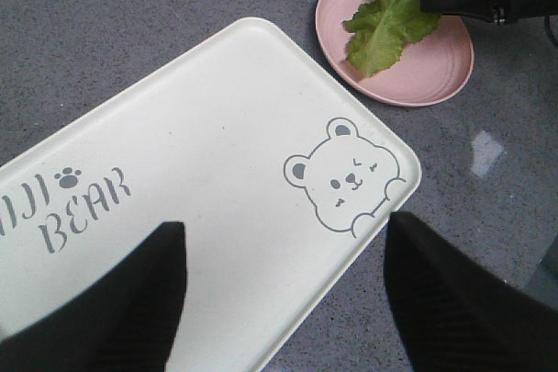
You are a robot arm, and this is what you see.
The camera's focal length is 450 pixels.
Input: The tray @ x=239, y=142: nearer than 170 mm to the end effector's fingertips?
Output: No.
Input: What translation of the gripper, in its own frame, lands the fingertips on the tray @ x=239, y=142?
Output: Left 38 mm; down 106 mm; forward 319 mm.
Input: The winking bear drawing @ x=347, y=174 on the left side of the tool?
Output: No.
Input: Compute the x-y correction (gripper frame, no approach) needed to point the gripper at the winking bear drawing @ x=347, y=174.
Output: Right 71 mm; down 140 mm.
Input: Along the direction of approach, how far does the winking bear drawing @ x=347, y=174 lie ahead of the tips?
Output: Approx. 313 mm.
